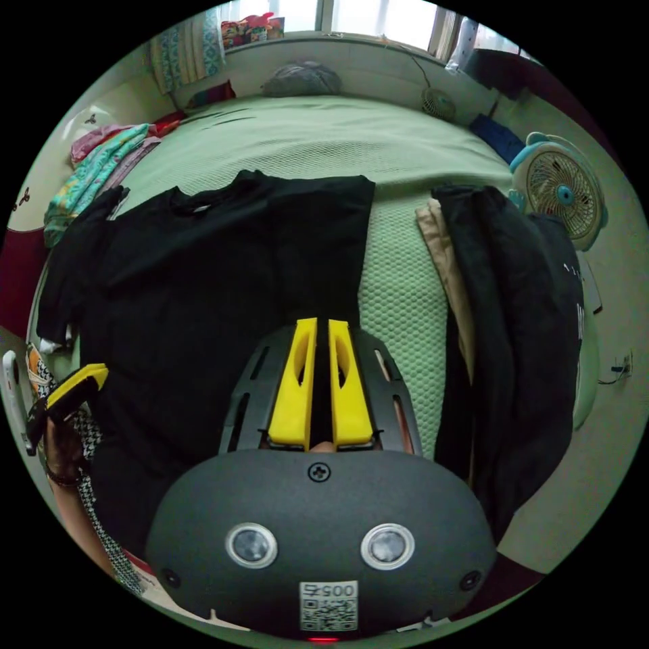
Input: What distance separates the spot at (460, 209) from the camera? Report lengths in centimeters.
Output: Estimated at 14.7 centimeters.
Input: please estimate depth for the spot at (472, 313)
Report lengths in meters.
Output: Somewhere near 0.132 meters.
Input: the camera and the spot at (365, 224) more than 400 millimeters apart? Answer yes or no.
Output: No.
